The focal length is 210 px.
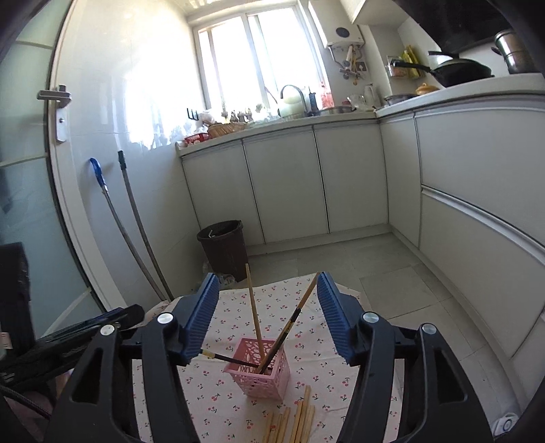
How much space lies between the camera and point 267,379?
239 millimetres

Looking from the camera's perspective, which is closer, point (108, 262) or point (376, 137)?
point (108, 262)

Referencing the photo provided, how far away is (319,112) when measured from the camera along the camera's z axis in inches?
47.87

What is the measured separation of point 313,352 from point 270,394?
0.131 meters

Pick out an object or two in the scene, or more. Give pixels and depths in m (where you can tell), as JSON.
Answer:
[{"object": "cherry-print tablecloth", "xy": [235, 402], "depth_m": 0.271}, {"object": "pink perforated holder", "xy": [261, 373]}, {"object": "brown bin", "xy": [225, 247], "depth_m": 1.043}]

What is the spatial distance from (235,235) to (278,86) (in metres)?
1.342

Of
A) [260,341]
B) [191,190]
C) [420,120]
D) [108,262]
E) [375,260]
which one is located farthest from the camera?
[191,190]

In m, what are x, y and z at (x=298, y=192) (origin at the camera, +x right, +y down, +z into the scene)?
(0.171, -0.188, 1.197)

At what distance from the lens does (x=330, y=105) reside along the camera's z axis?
1466 mm

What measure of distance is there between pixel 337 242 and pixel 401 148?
706 mm

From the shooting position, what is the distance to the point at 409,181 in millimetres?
844

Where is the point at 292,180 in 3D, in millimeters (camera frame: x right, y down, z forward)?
(136, -255, 1174)

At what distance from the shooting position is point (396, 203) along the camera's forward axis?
3.406ft

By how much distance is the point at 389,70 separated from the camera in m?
1.012

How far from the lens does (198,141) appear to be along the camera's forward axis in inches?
47.51

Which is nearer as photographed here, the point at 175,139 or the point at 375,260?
the point at 375,260

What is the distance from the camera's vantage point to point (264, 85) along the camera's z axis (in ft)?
4.982

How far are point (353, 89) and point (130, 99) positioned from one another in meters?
1.599
